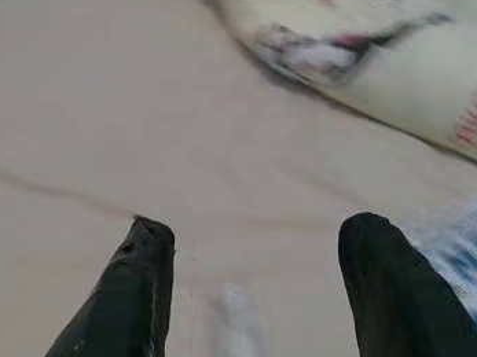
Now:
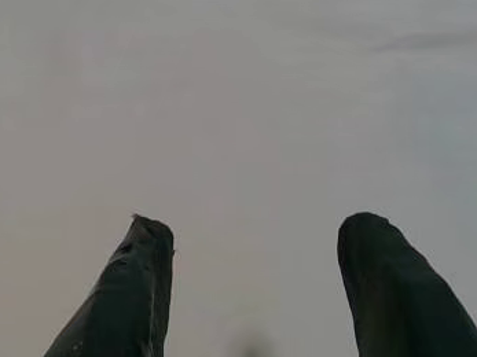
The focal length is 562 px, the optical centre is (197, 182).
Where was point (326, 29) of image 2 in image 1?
[27, 259]
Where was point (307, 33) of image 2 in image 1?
[16, 263]
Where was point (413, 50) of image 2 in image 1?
[72, 271]
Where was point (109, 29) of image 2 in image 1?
out of view
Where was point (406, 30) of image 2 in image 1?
[70, 258]
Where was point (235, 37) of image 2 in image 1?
out of view
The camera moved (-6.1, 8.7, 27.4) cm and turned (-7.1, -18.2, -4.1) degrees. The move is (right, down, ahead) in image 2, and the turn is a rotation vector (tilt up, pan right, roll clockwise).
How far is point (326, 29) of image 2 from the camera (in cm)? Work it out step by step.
Same point in image 1: (27, 259)
Lens distortion: small
Corrected for the turn = (27, 259) rotated by (7.1, 18.2, 4.1) degrees = (209, 181)
Shift in y = 181 - 29 = 152 px
Pixels from centre = 181 - 182 = -1 px
Depth = (focal length × move down - pixels from centre × move ahead) / shift = (562 × 8.7 - (-1) × 27.4) / 152 = (4889.4 - (-27.4)) / 152 = 4916.8 / 152 = 32.3 cm
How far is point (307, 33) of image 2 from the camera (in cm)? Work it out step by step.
Same point in image 1: (16, 263)
Lens distortion: small
Corrected for the turn = (16, 263) rotated by (7.1, 18.2, 4.1) degrees = (199, 184)
Shift in y = 184 - 33 = 151 px
Pixels from centre = 184 - 182 = 2 px
Depth = (focal length × move down - pixels from centre × move ahead) / shift = (562 × 8.7 - 2 × 27.4) / 151 = (4889.4 - 54.8) / 151 = 4834.6 / 151 = 32.0 cm
